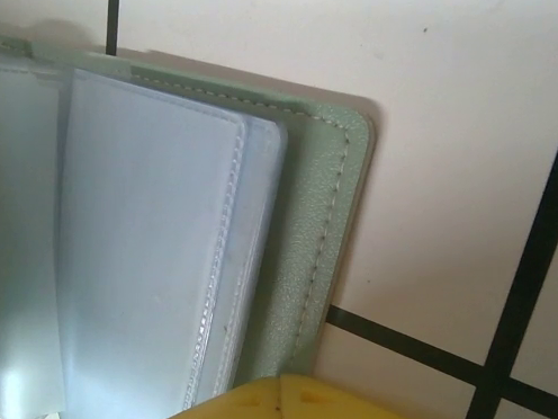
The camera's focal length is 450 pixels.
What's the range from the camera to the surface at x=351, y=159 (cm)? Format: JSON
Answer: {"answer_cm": 7.8}
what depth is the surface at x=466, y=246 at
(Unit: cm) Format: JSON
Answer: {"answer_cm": 7.1}
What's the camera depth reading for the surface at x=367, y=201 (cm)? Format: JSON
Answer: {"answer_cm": 7.9}
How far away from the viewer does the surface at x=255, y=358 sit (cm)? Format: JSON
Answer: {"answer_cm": 9.1}
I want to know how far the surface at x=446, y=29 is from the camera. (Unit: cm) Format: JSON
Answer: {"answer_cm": 6.9}
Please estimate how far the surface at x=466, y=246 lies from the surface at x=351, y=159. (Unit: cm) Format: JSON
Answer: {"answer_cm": 2.4}
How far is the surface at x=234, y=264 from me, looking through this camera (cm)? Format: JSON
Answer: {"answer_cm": 8.4}
